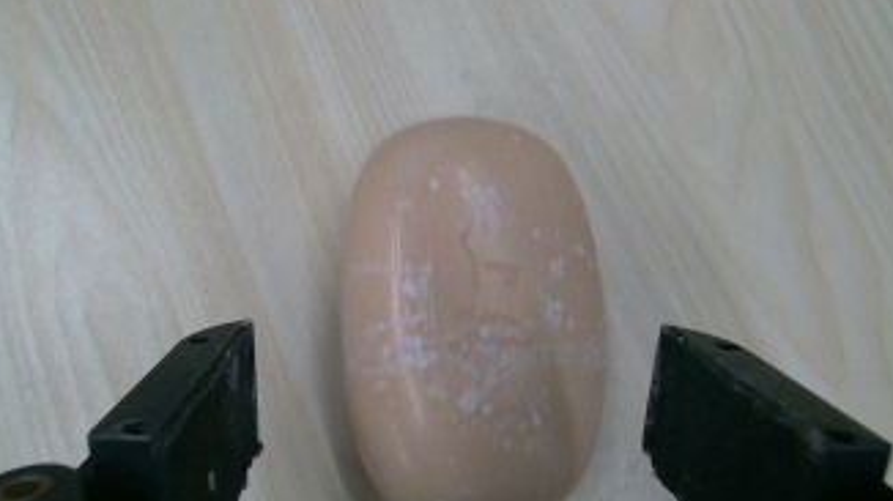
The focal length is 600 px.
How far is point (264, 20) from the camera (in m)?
0.16
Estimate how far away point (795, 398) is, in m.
0.07
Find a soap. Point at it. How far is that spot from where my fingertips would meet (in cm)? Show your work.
Where the fingertips would meet: at (440, 349), depth ≈ 11.2 cm
Soap: at (475, 318), depth ≈ 12.4 cm
Ahead = object depth - fingertip depth = 12.4 - 11.2 = 1.2 cm
Right of the fingertips ≈ 0.8 cm
Down from the fingertips ≈ -0.6 cm
Total distance = √(ahead² + right² + down²) = √(1.2² + 0.8² + (-0.6)²) = 1.6 cm
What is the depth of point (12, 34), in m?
0.15
